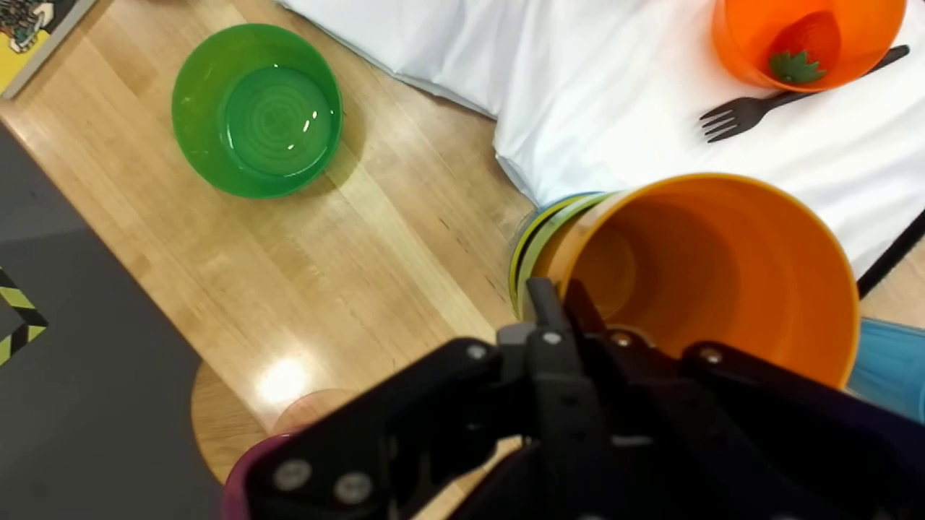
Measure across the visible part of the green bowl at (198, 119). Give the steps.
True size ≈ 12.1 cm
Edges: (186, 158), (327, 64)
Size in the image = √((327 − 186)² + (158 − 64)²) = 169 px
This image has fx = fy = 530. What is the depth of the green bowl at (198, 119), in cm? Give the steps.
Distance = focal length × true size / size in the image = 530 × 12.1 / 169 = 37.9 cm
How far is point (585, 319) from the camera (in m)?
0.140
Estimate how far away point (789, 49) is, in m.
0.365
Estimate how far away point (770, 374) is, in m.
0.113
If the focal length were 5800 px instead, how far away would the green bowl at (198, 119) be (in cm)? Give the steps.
Distance = focal length × true size / size in the image = 5800 × 12.1 / 169 = 415.3 cm
